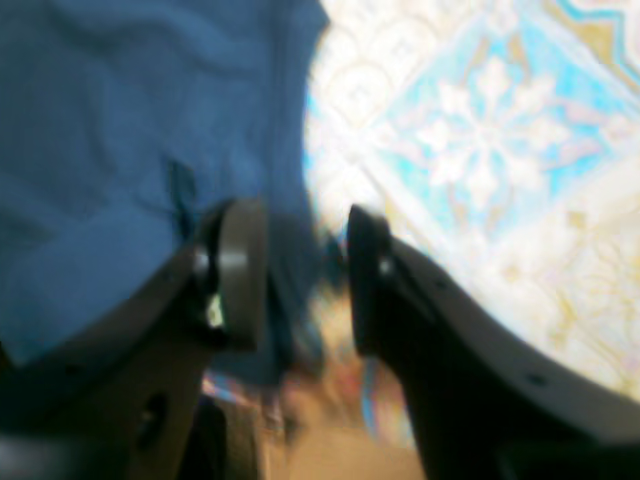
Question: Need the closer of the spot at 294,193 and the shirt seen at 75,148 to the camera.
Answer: The spot at 294,193

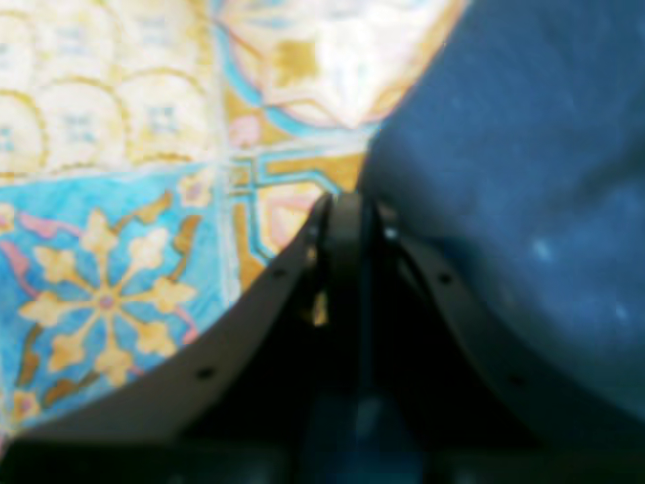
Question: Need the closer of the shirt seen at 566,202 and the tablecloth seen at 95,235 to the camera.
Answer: The shirt

